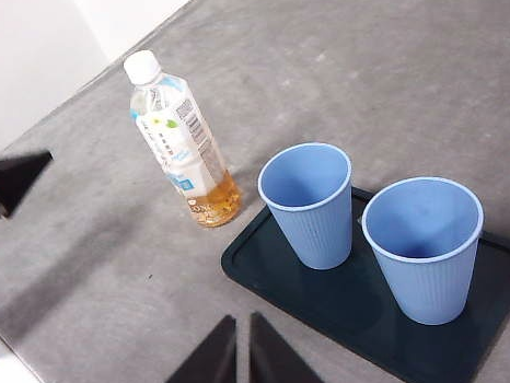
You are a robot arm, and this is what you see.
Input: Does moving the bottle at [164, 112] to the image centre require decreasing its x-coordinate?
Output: No.
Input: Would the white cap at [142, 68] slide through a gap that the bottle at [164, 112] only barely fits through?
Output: Yes.
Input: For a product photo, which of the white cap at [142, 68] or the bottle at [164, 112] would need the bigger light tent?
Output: The bottle.
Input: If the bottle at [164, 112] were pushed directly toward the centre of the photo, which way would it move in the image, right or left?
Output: Right.
